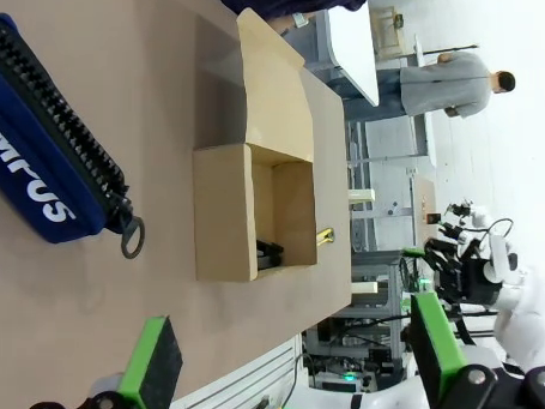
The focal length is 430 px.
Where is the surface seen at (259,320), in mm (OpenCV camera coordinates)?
(-23, 200, 731)

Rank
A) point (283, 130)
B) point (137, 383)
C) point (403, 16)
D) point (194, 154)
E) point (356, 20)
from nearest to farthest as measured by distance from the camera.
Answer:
point (137, 383) < point (194, 154) < point (283, 130) < point (356, 20) < point (403, 16)

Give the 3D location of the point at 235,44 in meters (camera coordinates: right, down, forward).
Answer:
(-0.064, -0.270, 0.702)

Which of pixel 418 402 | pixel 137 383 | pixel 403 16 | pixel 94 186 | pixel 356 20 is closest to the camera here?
pixel 137 383

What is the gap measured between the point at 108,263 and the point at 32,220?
11.5 cm

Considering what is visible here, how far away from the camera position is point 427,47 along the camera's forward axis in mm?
4028

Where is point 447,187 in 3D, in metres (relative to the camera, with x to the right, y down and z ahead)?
(1.708, -0.157, 4.010)

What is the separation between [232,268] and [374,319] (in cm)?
242.5

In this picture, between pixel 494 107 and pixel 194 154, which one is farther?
pixel 494 107

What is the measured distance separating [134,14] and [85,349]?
0.393 metres

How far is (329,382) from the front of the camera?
9.071ft

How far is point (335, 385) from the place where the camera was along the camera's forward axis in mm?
2704

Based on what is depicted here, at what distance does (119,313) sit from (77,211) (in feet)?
0.551

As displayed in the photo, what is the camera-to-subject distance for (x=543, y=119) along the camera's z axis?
11.574 ft

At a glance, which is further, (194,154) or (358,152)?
(358,152)

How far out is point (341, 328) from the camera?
2.953 metres

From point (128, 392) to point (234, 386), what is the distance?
2.748 ft

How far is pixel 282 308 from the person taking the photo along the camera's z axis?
0.806m

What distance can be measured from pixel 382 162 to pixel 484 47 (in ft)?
5.189

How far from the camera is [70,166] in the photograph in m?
0.308

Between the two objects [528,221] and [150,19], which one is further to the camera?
[528,221]

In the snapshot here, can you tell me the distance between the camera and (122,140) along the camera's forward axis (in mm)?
471

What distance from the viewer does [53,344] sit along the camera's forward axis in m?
0.368
